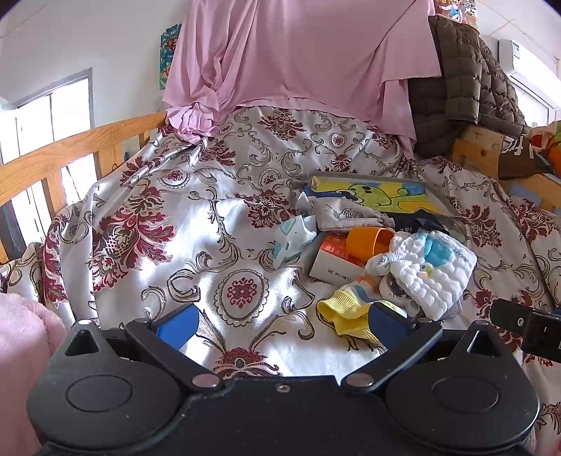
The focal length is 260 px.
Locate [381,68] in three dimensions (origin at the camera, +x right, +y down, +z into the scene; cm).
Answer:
(43.2, -76.6, 91.3)

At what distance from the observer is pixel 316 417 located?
0.048 metres

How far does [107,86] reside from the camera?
1.035 m

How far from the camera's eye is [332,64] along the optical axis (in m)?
0.996

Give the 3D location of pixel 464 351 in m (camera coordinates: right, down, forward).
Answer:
(0.057, 0.034, 0.063)

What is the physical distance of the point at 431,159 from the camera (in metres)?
0.859

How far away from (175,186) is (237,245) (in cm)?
16.6

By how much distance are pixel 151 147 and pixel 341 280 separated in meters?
0.635

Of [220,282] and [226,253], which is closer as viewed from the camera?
[220,282]

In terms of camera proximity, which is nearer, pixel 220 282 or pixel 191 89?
pixel 220 282

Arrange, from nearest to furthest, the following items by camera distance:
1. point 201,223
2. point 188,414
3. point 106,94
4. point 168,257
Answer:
point 188,414 < point 168,257 < point 201,223 < point 106,94

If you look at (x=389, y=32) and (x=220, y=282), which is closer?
(x=220, y=282)

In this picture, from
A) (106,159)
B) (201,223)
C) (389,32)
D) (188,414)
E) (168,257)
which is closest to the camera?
(188,414)

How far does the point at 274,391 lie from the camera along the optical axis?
0.190ft

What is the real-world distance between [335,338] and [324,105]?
92.2 centimetres

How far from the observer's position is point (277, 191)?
62.9 centimetres

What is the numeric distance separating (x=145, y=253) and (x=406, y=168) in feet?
2.735

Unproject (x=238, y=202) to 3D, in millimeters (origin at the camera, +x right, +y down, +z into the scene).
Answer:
(-81, -71, 459)

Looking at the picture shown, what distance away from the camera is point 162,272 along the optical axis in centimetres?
29.2

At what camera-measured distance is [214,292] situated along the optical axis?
30.0 cm

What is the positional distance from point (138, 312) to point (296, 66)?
117.5 centimetres

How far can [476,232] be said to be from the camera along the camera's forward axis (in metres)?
0.483

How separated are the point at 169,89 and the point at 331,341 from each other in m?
1.267
